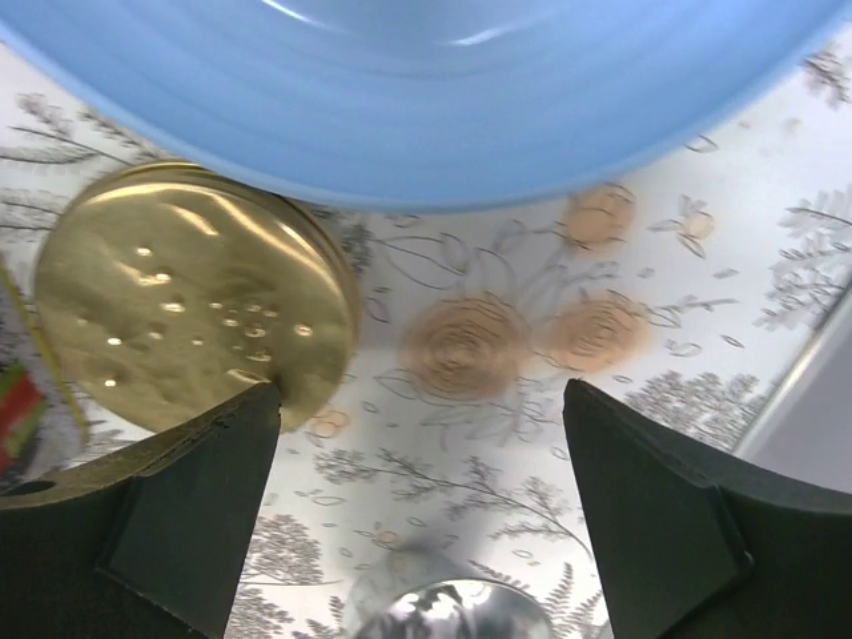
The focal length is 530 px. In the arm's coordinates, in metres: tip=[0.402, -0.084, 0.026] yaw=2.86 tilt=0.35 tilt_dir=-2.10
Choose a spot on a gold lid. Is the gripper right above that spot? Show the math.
Gold lid: at (188, 285)
Going straight down, the gripper lands at: (417, 359)
Offset right in the image ≈ -0.056 m
Offset up in the image ≈ 0.037 m
Image right, in the arm's axes = (cos(yaw), sin(yaw)) = (cos(2.86), sin(2.86)) = (-0.961, 0.278)
Image up, in the arm's axes = (-sin(yaw), cos(yaw)) = (-0.278, -0.961)
Move = offset right · image right + offset up · image up = -0.056 · (-0.961, 0.278) + 0.037 · (-0.278, -0.961) = (0.044, -0.051) m
Target = tip + move = (0.402, -0.084) + (0.044, -0.051) = (0.446, -0.135) m
Distance to move = √(0.044² + (-0.051)²) = 0.067 m
Lined up (within 0.02 m)? 0.067 ≥ 0.02, so no
